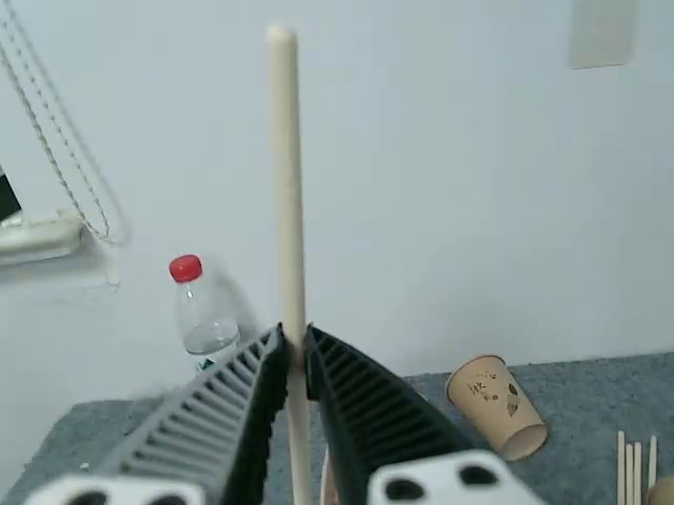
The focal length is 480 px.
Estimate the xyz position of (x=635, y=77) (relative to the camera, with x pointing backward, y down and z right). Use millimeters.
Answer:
(-421, -149, 272)

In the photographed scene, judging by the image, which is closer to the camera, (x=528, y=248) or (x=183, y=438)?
(x=183, y=438)

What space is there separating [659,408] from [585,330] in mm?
107

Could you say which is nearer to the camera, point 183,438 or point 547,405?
point 183,438

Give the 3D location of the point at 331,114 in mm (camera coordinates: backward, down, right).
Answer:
(-457, -127, 5)

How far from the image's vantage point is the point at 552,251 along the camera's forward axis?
51.7 centimetres

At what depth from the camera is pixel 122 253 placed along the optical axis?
1.750ft

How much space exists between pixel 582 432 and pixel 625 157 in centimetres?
28.0

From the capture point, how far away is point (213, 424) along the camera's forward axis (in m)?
0.088

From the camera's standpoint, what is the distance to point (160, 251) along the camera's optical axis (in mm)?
532

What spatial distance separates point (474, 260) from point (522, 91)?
0.182 meters

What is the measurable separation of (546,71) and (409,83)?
0.394 ft

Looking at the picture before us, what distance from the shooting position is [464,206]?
49.8 cm

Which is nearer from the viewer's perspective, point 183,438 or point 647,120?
point 183,438

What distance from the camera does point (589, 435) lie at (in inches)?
19.31

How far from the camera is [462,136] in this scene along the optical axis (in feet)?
1.515

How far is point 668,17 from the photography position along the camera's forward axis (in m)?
0.394

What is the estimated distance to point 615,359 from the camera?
577mm

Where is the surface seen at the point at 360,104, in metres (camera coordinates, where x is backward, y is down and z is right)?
(-0.452, -0.134, 0.033)

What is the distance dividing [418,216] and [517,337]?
20.5 cm
